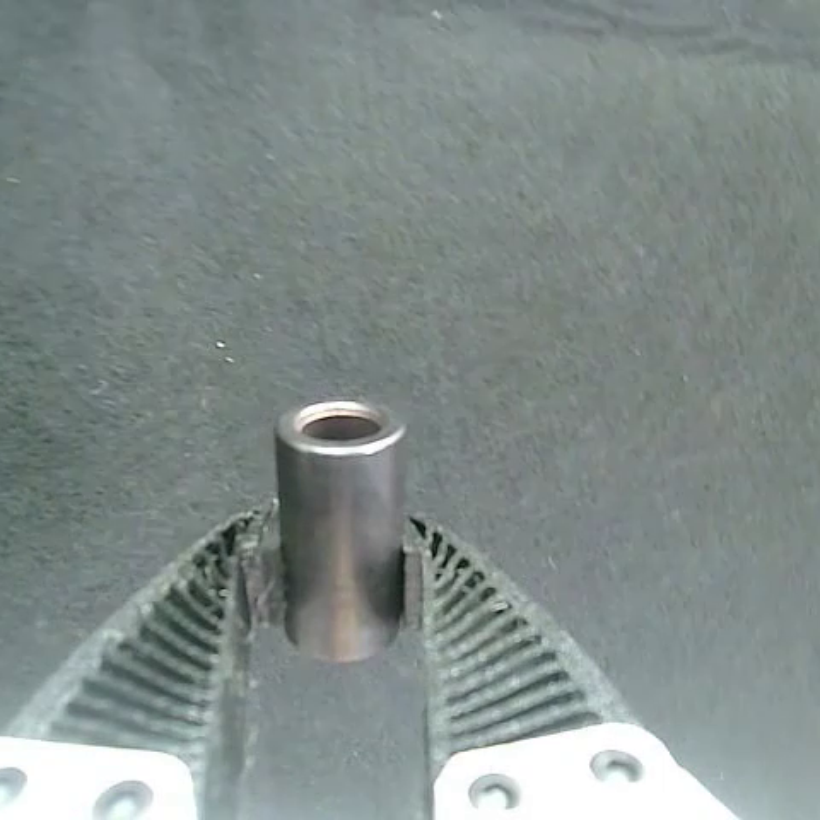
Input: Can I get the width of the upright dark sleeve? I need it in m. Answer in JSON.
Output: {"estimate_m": 0.019}
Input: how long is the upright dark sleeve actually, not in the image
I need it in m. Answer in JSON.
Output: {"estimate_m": 0.041}
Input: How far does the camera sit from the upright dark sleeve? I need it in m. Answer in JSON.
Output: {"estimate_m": 0.109}
